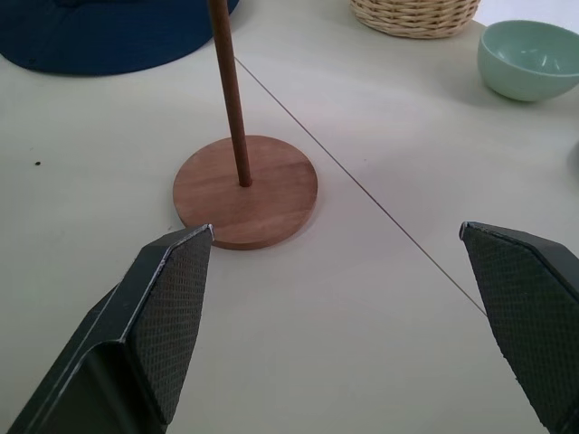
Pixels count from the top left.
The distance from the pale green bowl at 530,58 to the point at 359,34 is 23.2cm.
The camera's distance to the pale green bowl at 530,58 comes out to 46.1cm.
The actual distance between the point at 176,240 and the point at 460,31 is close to 62.3cm.
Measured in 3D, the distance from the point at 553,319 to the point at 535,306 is 0.5cm.
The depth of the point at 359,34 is 53.7cm.
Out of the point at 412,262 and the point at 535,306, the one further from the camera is the point at 412,262.
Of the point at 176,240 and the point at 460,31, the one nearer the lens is the point at 176,240.
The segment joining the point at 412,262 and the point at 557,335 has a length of 23.4cm.
